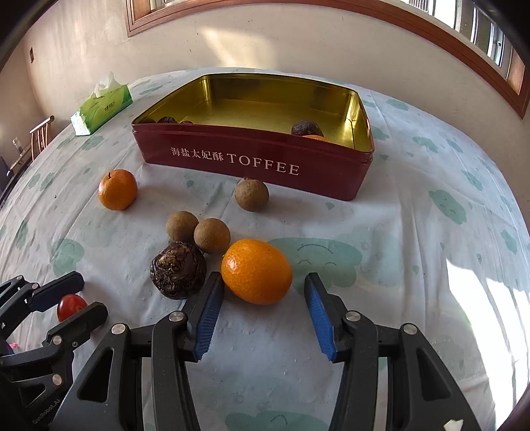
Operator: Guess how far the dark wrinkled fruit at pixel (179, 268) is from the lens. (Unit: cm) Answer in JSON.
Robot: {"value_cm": 10.8}
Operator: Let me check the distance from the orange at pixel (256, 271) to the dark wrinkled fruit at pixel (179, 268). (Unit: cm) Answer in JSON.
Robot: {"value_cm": 4.6}
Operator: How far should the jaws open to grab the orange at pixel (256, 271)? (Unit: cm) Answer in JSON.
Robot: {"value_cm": 3.9}
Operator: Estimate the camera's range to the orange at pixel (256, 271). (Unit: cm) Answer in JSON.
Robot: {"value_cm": 10.0}
